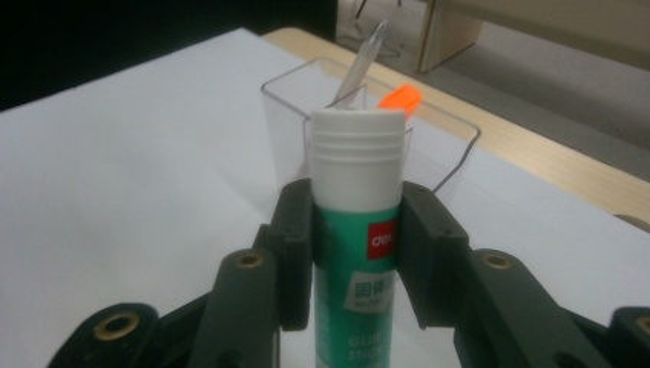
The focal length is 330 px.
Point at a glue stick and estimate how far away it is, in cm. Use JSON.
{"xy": [357, 135], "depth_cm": 6.9}
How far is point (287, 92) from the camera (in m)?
0.234
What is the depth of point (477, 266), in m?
0.063
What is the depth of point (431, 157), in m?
0.219
